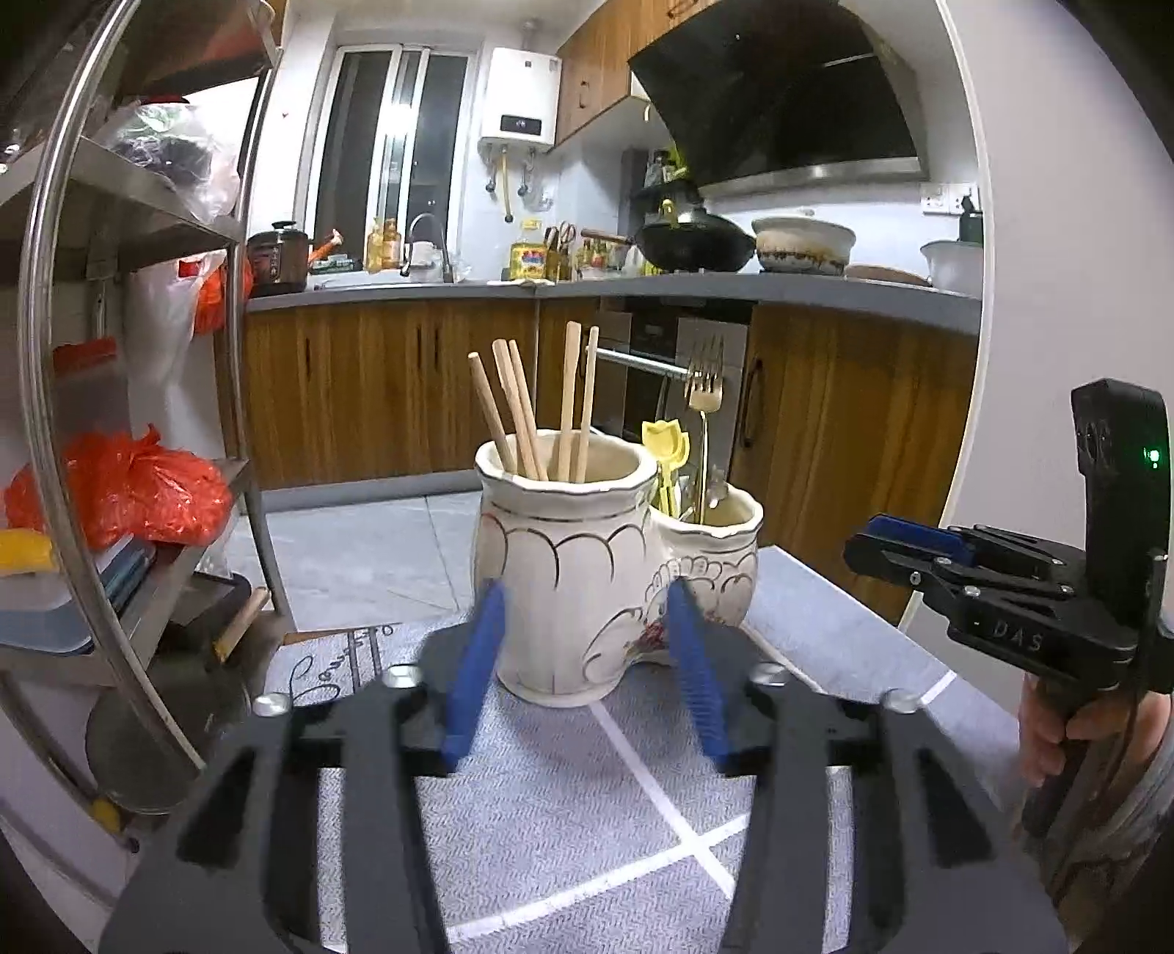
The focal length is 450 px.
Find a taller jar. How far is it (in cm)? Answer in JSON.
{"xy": [569, 580], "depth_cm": 18.9}
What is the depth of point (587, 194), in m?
1.79
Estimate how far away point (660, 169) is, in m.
1.50
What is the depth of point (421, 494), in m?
1.65
